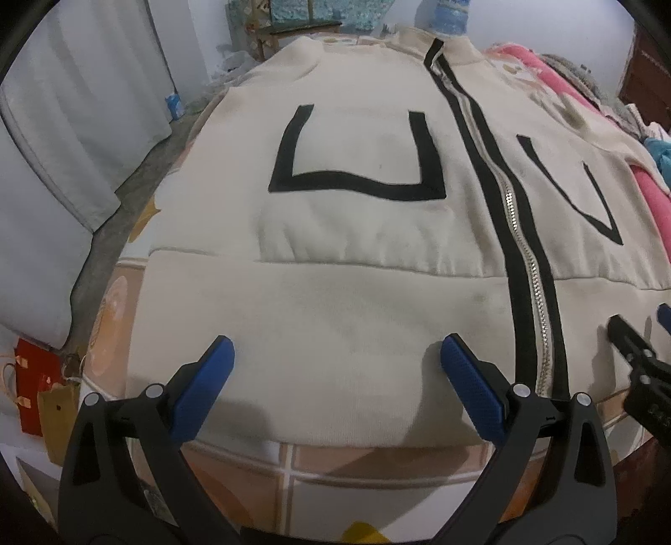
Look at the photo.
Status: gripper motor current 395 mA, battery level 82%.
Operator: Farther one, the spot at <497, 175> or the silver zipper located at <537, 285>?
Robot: The spot at <497, 175>.
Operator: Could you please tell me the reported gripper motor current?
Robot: The reported gripper motor current is 395 mA.
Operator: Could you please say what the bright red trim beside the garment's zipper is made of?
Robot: The trim is actually black; its material isn't clear.
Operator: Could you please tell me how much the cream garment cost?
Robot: Sorry, the photo can't tell me that.
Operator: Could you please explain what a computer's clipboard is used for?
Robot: It temporarily holds copied or cut content so that it can be pasted elsewhere.
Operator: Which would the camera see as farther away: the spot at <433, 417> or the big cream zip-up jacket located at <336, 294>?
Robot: The big cream zip-up jacket located at <336, 294>.
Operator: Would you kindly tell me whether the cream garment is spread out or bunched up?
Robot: The cream garment is spread out flat.
